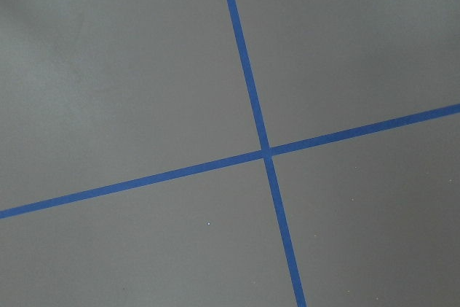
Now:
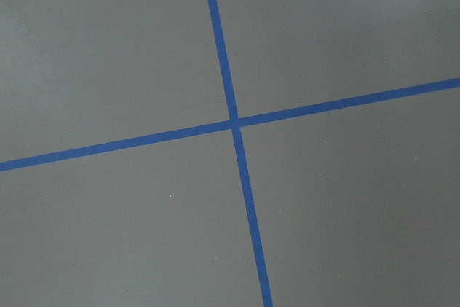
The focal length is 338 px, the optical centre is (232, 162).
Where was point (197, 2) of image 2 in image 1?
[226, 41]
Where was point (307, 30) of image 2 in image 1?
[332, 60]
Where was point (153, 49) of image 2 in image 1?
[188, 87]
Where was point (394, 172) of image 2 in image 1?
[429, 194]
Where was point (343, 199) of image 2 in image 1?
[377, 222]
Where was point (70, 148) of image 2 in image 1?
[116, 182]
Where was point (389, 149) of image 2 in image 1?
[422, 171]
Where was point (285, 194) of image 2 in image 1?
[318, 219]
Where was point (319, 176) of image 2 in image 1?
[352, 201]
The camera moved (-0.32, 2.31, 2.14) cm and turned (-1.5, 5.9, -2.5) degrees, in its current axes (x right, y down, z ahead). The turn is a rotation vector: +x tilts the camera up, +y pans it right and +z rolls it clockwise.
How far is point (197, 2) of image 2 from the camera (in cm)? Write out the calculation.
Same point in image 1: (226, 41)
Lens distortion: small
Corrected for the turn = (226, 41) rotated by (1.5, -5.9, 2.5) degrees = (196, 29)
Shift in y = 29 - 2 = 27 px
Pixels from centre = 29 - 162 = -133 px
Depth = (focal length * move down - pixels from centre * move ahead) / shift = (338 * 2.31 - (-133) * 2.14) / 27 = (780.78 - (-284.62)) / 27 = 1065.4 / 27 = 39.5 cm
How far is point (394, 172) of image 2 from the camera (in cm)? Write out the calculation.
Same point in image 1: (429, 194)
Lens distortion: small
Corrected for the turn = (429, 194) rotated by (1.5, -5.9, 2.5) degrees = (383, 191)
Shift in y = 191 - 172 = 19 px
Pixels from centre = 191 - 162 = 29 px
Depth = (focal length * move down - pixels from centre * move ahead) / shift = (338 * 2.31 - 29 * 2.14) / 19 = (780.78 - 62.06) / 19 = 718.72 / 19 = 37.8 cm
